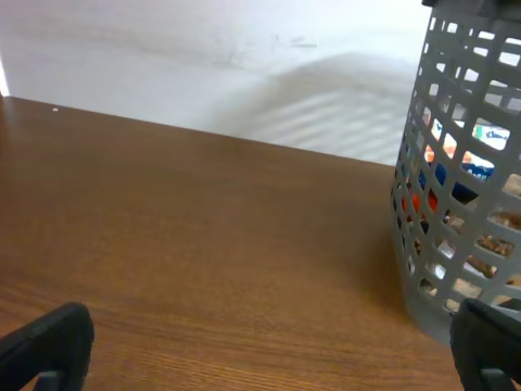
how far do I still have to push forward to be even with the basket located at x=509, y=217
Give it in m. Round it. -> approximately 0.13 meters
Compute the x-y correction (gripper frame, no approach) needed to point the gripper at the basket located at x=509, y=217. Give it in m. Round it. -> 0.15 meters right, 0.04 meters down
